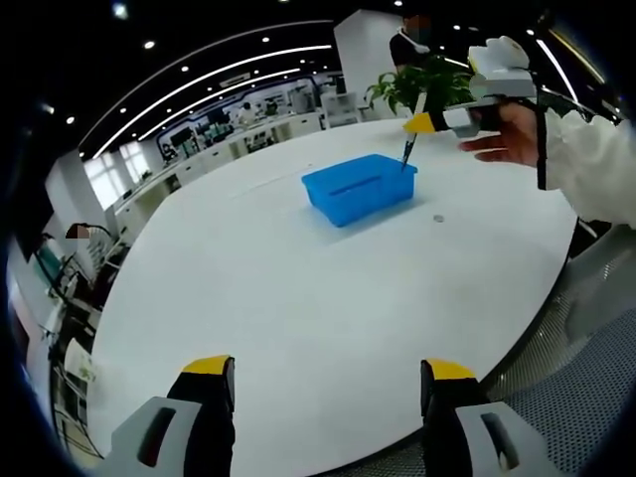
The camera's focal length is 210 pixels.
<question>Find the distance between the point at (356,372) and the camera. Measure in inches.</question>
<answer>That's 6.3 in.</answer>
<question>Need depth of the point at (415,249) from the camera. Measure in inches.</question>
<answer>About 9.8 in from the camera.</answer>
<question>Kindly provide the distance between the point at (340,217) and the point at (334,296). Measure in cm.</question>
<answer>I'd say 12.3 cm.</answer>
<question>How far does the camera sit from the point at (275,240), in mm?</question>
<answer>About 317 mm.</answer>
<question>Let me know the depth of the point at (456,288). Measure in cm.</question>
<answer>The point at (456,288) sits about 19.6 cm away.</answer>
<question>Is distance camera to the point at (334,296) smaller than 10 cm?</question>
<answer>no</answer>
